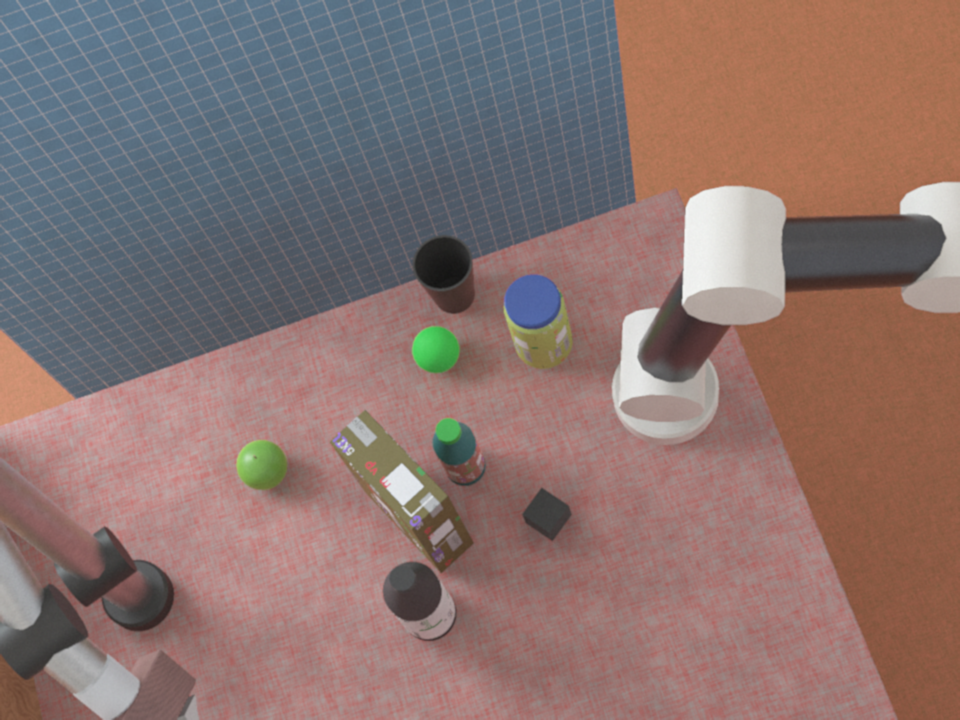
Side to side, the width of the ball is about 0.2 feet.
